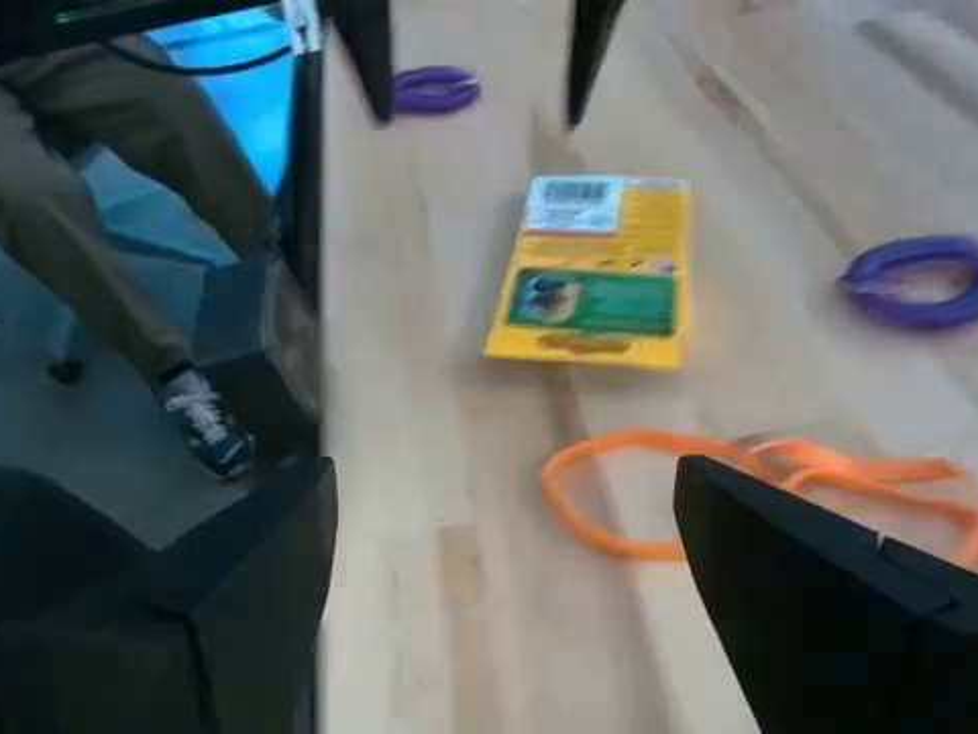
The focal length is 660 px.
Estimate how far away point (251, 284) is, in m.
0.221
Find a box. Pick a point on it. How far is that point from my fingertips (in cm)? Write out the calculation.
Where the fingertips would meet: pixel (522, 476), depth ≈ 10.9 cm
Box: pixel (587, 270), depth ≈ 26.6 cm
Ahead = object depth - fingertip depth = 26.6 - 10.9 = 15.7 cm
Right of the fingertips ≈ 4.1 cm
Down from the fingertips ≈ -5.7 cm
Distance = √(ahead² + right² + down²) = √(15.7² + 4.1² + (-5.7)²) = 17.2 cm
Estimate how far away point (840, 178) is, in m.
0.296
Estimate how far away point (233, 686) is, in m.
0.066
